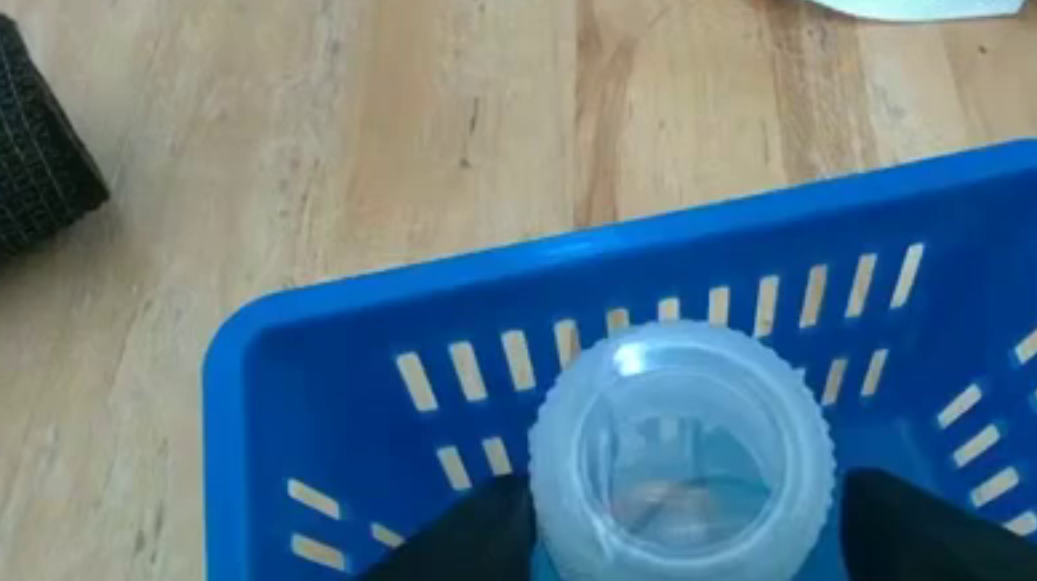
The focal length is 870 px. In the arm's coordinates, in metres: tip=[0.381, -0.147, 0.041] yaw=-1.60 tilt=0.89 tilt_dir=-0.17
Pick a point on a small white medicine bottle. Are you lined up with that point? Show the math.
Small white medicine bottle: at (683, 478)
Going straight down, the gripper lands at: (689, 498)
Gap right in the image ≈ -0.003 m
Gap up in the image ≈ -0.002 m
Image right, in the arm's axes = (cos(yaw), sin(yaw)) = (cos(-1.60), sin(-1.60)) = (-0.029, -1.000)
Image up, in the arm's axes = (-sin(yaw), cos(yaw)) = (1.000, -0.029)
Move = gap right × image right + gap up × image up = -0.003 × (-0.029, -1.000) + (-0.002) × (1.000, -0.029) = (-0.002, 0.003) m
New position = tip + move = (0.381, -0.147) + (-0.002, 0.003) = (0.379, -0.144) m
Length of the move = √((-0.002)² + 0.003²) = 0.004 m
Lined up (within 0.02 m)? 0.004 < 0.02, so yes
